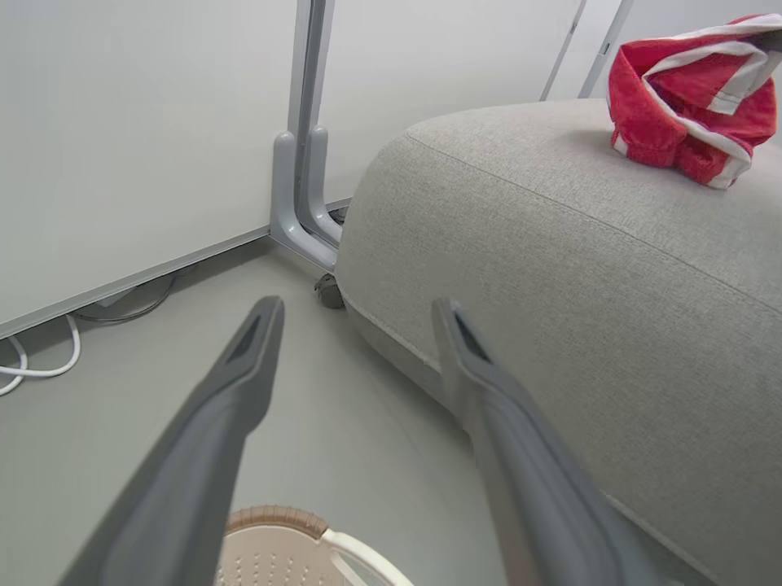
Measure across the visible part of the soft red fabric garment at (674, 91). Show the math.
Physical size ≈ 13.8 cm
Endpoints: (609, 82), (776, 105)
Size in the image = √((776 - 609)² + (105 - 82)²) = 169 px
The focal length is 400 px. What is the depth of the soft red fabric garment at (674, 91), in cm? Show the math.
Depth = focal length × physical size / size in the image = 400 × 13.8 / 169 = 32.7 cm
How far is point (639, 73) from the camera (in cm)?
34.2
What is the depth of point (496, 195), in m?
0.359
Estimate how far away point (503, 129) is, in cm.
41.9
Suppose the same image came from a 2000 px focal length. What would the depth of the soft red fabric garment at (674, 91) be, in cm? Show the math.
Depth = focal length × physical size / size in the image = 2000 × 13.8 / 169 = 163.3 cm
